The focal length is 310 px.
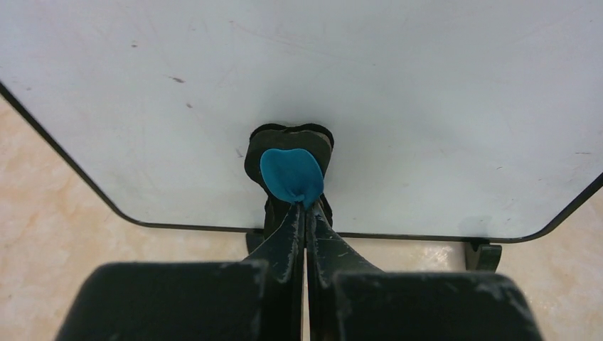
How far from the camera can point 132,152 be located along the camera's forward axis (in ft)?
0.54

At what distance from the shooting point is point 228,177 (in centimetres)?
17.3

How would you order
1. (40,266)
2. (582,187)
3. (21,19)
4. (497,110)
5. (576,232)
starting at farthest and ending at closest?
(40,266)
(576,232)
(582,187)
(497,110)
(21,19)

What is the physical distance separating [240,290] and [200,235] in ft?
0.81

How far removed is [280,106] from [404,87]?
0.06 meters

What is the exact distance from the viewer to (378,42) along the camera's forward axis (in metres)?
0.12

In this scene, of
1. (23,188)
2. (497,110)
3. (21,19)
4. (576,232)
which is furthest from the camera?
(23,188)

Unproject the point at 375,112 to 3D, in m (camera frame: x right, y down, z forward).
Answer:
(0.031, -0.026, 0.139)

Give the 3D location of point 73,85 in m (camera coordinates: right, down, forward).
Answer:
(-0.102, -0.037, 0.133)

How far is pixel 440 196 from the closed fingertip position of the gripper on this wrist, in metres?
0.08

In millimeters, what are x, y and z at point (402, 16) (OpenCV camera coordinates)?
(36, -58, 116)

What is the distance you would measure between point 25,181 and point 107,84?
0.26m

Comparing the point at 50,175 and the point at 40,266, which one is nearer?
the point at 40,266

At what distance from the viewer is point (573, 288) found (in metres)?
0.21

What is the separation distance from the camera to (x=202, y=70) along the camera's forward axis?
0.413 feet

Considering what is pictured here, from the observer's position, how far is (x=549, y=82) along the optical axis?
5.25 inches

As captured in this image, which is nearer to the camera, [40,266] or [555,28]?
[555,28]

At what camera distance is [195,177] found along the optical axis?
17.5 centimetres

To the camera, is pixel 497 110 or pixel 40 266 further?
pixel 40 266

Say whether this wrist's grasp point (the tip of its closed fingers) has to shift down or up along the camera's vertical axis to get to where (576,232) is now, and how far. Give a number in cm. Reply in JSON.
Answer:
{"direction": "down", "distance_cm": 2.7}

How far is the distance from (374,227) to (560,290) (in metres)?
0.15

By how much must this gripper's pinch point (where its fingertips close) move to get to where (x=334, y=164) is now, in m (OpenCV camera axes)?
(0.014, -0.022, 0.008)

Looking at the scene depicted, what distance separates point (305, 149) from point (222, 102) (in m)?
0.05

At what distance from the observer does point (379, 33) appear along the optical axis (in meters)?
0.12

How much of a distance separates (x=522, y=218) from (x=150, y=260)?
278 mm

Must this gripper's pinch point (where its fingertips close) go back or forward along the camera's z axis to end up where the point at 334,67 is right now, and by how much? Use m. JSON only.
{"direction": "back", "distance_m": 0.023}

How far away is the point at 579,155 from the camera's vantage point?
0.16m
